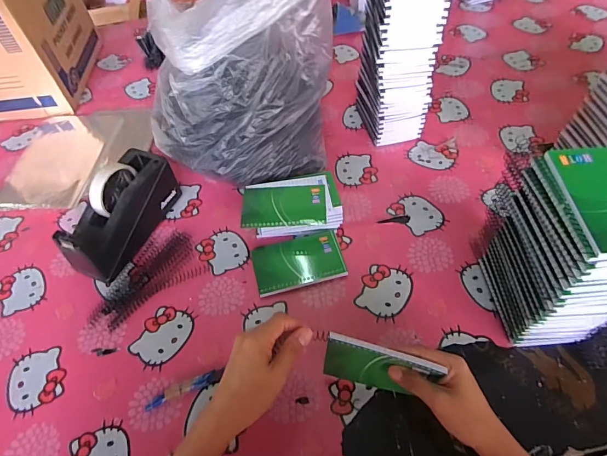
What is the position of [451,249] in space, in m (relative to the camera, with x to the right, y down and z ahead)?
(0.231, 0.033, 0.620)

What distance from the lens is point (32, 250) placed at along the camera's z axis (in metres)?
0.67

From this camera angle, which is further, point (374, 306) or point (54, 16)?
point (54, 16)

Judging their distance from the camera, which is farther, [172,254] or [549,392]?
[172,254]

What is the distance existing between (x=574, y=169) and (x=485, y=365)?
0.27 m

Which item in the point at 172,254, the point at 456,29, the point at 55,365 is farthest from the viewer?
the point at 456,29

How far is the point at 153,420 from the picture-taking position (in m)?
0.50

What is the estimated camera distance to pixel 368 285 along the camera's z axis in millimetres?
591

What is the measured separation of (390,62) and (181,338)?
1.717 ft

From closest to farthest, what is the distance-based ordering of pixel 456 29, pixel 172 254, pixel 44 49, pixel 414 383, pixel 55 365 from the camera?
pixel 414 383, pixel 55 365, pixel 172 254, pixel 44 49, pixel 456 29

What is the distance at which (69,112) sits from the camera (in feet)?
2.95

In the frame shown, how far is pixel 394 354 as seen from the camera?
438 millimetres

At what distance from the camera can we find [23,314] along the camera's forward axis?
23.65 inches

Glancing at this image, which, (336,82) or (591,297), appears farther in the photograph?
(336,82)

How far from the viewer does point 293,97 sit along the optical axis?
2.201ft

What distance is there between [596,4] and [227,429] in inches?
52.35

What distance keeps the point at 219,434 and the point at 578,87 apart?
0.95 m

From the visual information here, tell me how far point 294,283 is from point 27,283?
1.407 feet

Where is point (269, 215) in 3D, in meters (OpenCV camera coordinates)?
(-0.052, -0.020, 0.610)

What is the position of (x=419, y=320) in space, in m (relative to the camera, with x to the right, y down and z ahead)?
(0.162, 0.129, 0.553)

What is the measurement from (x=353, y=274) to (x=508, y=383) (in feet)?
0.80

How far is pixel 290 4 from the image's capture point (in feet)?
1.93

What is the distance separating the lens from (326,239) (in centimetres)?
62.7
